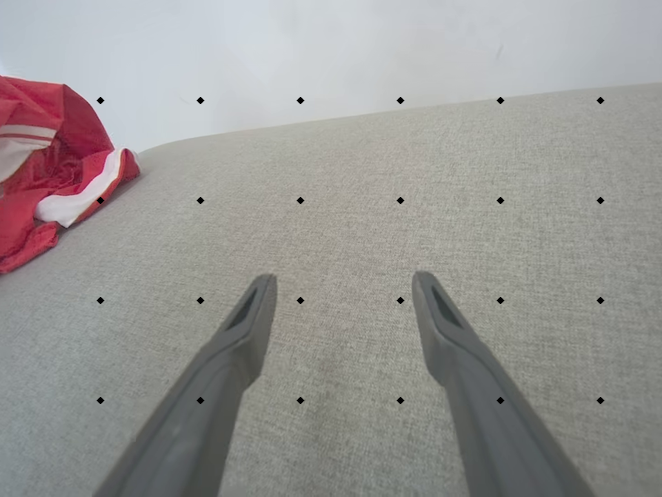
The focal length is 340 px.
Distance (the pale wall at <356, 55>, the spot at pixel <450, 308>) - 53 centimetres
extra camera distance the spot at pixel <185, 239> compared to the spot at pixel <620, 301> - 14 centimetres
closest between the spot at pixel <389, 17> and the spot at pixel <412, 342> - the spot at pixel <412, 342>
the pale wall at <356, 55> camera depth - 52 centimetres
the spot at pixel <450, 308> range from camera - 9 centimetres
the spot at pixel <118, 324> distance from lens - 21 centimetres
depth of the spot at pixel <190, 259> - 23 centimetres
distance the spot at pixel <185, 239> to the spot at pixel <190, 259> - 3 centimetres
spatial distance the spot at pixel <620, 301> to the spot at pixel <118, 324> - 25 centimetres
